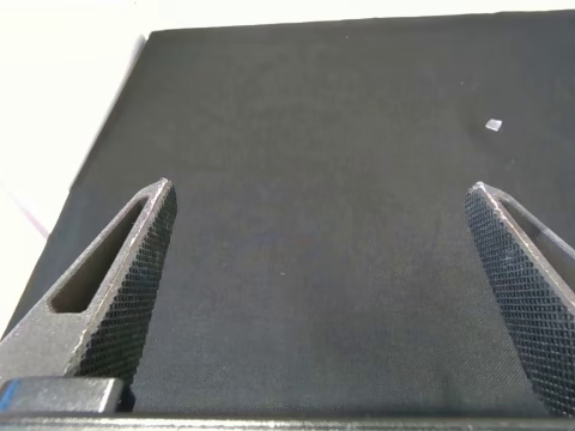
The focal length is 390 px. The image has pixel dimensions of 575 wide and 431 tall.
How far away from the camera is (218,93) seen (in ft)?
1.761

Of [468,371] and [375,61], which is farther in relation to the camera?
[375,61]

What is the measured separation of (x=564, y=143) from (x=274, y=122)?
0.329 m

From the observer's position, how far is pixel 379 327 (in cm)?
31.2

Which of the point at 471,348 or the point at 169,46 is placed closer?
the point at 471,348

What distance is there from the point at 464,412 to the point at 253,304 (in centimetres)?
17.6

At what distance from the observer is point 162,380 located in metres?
0.298

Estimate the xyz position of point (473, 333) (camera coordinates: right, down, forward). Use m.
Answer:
(0.146, 0.093, 0.303)

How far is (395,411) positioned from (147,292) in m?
0.239

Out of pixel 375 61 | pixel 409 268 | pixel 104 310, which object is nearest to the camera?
pixel 104 310

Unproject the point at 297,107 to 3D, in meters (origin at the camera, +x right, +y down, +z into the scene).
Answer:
(0.013, -0.141, 0.503)

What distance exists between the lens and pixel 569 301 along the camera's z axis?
3.06 inches

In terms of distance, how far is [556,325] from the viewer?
8.0 centimetres

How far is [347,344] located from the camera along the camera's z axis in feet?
1.003

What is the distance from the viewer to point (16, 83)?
41.6cm

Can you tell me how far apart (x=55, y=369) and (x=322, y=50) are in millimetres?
601

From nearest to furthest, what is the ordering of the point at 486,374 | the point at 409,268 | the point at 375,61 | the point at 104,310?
the point at 104,310 < the point at 486,374 < the point at 409,268 < the point at 375,61

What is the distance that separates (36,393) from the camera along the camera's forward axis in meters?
0.061

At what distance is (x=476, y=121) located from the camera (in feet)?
1.500

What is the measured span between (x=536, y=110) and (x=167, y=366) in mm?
489

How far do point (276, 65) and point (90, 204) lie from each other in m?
0.328

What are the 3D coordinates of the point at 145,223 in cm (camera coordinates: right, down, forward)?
(-3.6, 0.2, 9.9)

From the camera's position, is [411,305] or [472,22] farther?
[472,22]
